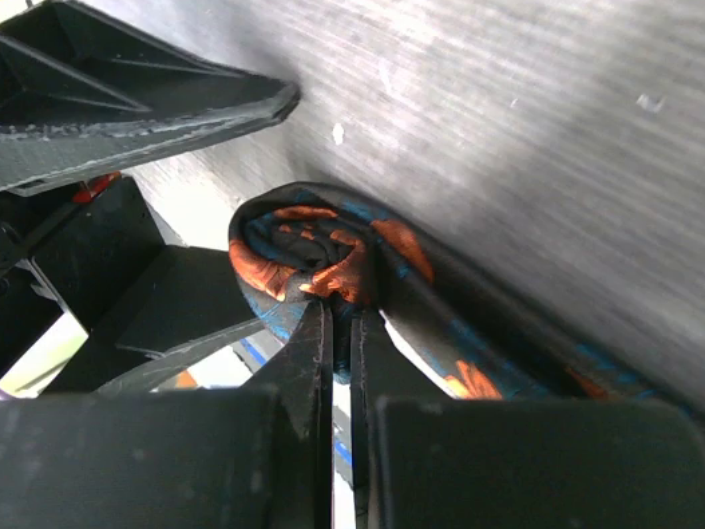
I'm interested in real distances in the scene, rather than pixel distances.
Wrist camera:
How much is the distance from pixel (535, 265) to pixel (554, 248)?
0.8 centimeters.
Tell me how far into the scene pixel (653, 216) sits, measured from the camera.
8.1 centimeters.
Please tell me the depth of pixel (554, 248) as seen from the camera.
10.2 centimeters.
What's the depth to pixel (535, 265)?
10.8 centimeters.
